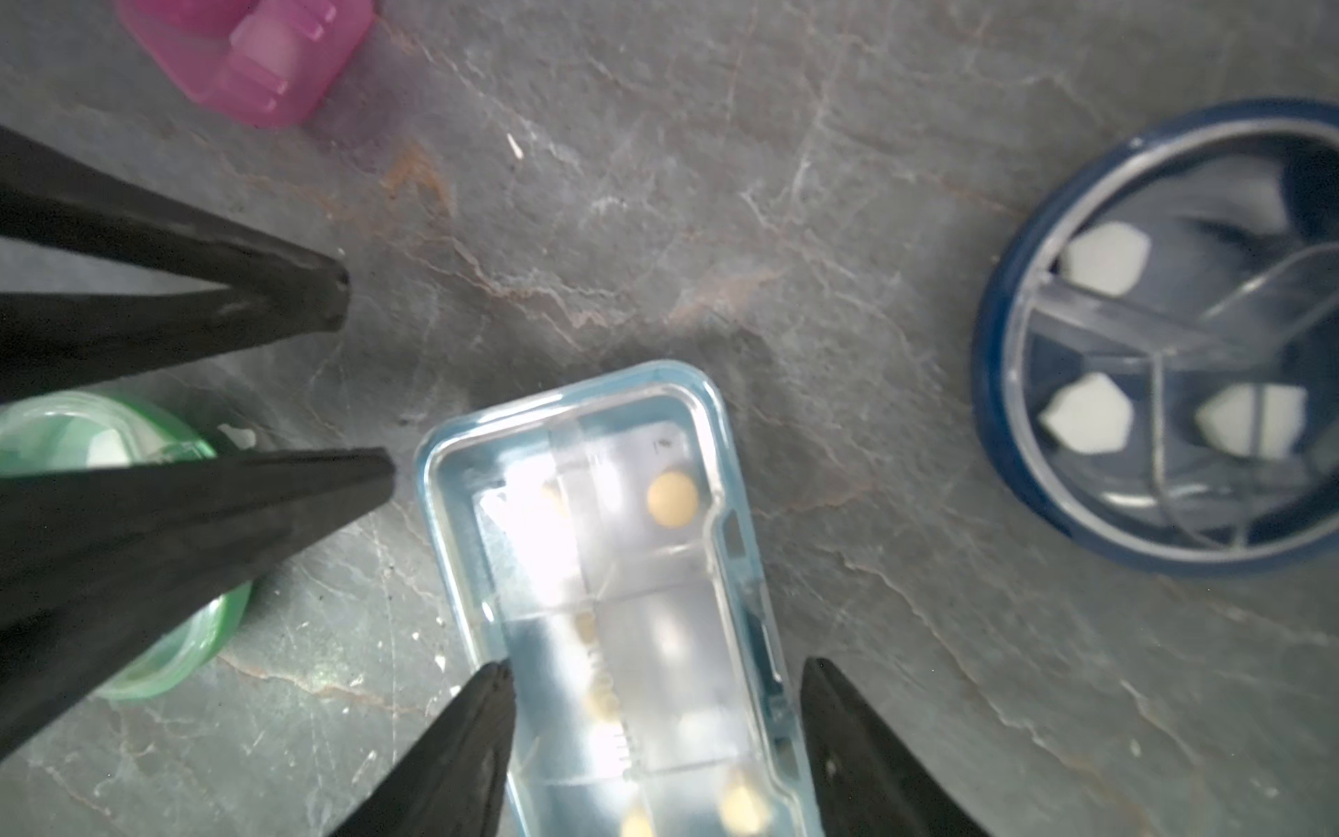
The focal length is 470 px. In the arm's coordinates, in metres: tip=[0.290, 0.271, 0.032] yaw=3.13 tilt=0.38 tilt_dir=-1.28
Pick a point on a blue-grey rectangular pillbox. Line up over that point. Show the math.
Blue-grey rectangular pillbox: at (624, 580)
Going straight down, the gripper lands at: (666, 644)
Offset right in the image ≈ -0.010 m
Offset up in the image ≈ 0.014 m
Image right, in the arm's axes = (cos(yaw), sin(yaw)) = (cos(3.13), sin(3.13)) = (-1.000, 0.012)
Image up, in the arm's axes = (-sin(yaw), cos(yaw)) = (-0.012, -1.000)
Move = offset right × image right + offset up × image up = -0.010 × (-1.000, 0.012) + 0.014 × (-0.012, -1.000) = (0.010, -0.014) m
Target = tip + move = (0.290, 0.271) + (0.010, -0.014) = (0.300, 0.257) m
Length of the move = √(0.010² + (-0.014)²) = 0.017 m
Lined up before moving (within 0.02 m)? 0.017 < 0.02, so yes
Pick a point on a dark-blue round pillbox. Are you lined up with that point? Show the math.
Dark-blue round pillbox: at (1160, 341)
Going straight down, the gripper lands at: (666, 644)
Offset right in the image ≈ 0.094 m
Offset up in the image ≈ 0.065 m
Image right, in the arm's axes = (cos(yaw), sin(yaw)) = (cos(3.13), sin(3.13)) = (-1.000, 0.012)
Image up, in the arm's axes = (-sin(yaw), cos(yaw)) = (-0.012, -1.000)
Move = offset right × image right + offset up × image up = 0.094 × (-1.000, 0.012) + 0.065 × (-0.012, -1.000) = (-0.095, -0.064) m
Target = tip + move = (0.290, 0.271) + (-0.095, -0.064) = (0.195, 0.207) m
Length of the move = √((-0.095)² + (-0.064)²) = 0.115 m
Lined up (within 0.02 m)? 0.115 ≥ 0.02, so no
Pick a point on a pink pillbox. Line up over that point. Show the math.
Pink pillbox: at (254, 51)
Going straight down, the gripper lands at: (666, 644)
Offset right in the image ≈ -0.082 m
Offset up in the image ≈ 0.117 m
Image right, in the arm's axes = (cos(yaw), sin(yaw)) = (cos(3.13), sin(3.13)) = (-1.000, 0.012)
Image up, in the arm's axes = (-sin(yaw), cos(yaw)) = (-0.012, -1.000)
Move = offset right × image right + offset up × image up = -0.082 × (-1.000, 0.012) + 0.117 × (-0.012, -1.000) = (0.081, -0.118) m
Target = tip + move = (0.290, 0.271) + (0.081, -0.118) = (0.371, 0.153) m
Length of the move = √(0.081² + (-0.118)²) = 0.143 m
Lined up before moving (within 0.02 m)? 0.143 ≥ 0.02, so no
